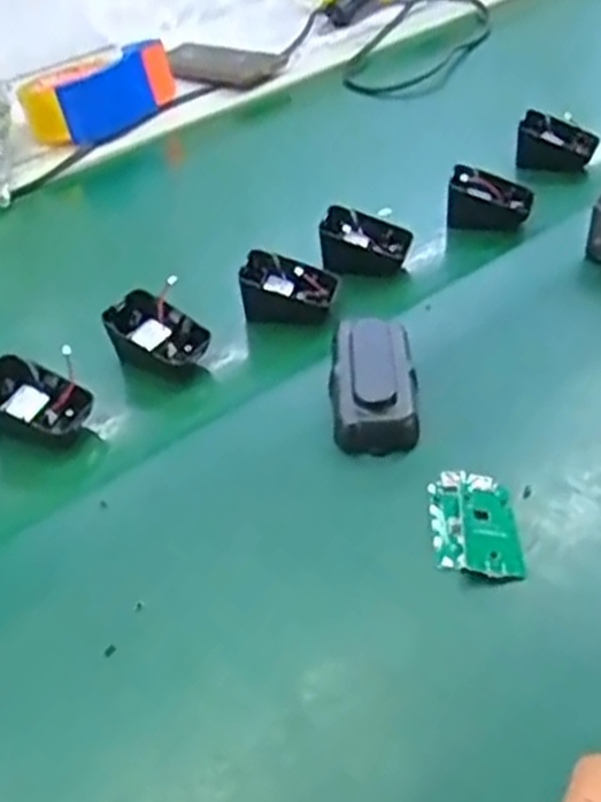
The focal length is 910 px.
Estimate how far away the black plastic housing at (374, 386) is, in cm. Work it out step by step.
Edge pixels: (369, 317), (376, 455)
Actual size ≈ 8.5 cm
Apparent size = √((376 − 369)² + (455 − 317)²) = 138 px
Depth = focal length × actual size / apparent size = 910 × 8.5 / 138 = 56.1 cm
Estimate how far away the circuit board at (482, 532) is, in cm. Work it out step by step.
Edge pixels: (478, 474), (478, 575)
Actual size ≈ 5.5 cm
Apparent size = 575 − 474 = 101 px
Depth = focal length × actual size / apparent size = 910 × 5.5 / 101 = 49.6 cm
